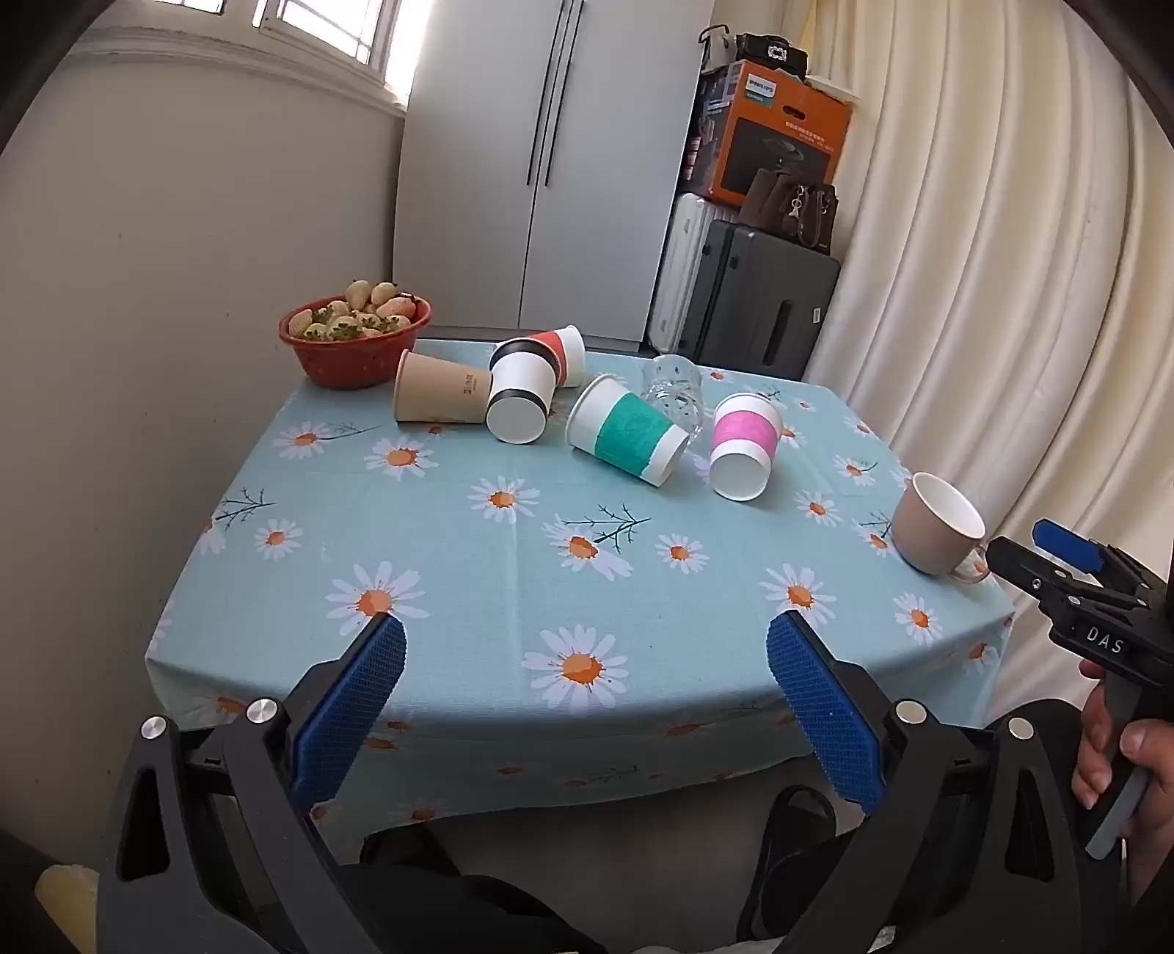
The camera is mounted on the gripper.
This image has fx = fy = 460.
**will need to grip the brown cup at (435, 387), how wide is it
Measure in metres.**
0.058 m

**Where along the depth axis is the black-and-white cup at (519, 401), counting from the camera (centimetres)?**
38.7 cm

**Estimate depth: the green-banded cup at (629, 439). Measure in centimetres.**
37.6 cm

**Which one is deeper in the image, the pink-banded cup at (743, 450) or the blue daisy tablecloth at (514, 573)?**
The pink-banded cup

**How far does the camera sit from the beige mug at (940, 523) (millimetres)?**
325 mm

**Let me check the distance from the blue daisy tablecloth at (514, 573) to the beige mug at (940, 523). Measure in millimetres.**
375 mm

